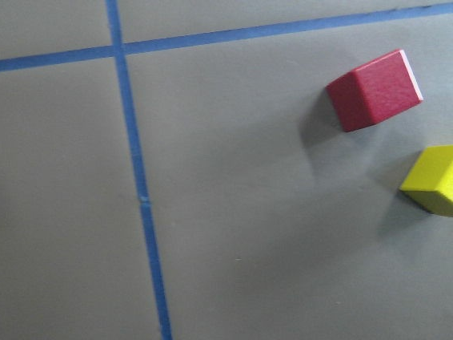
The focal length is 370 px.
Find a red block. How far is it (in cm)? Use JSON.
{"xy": [381, 88], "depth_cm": 30.3}
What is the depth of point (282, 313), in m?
0.352
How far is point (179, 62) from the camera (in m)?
0.331
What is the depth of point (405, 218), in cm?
36.3
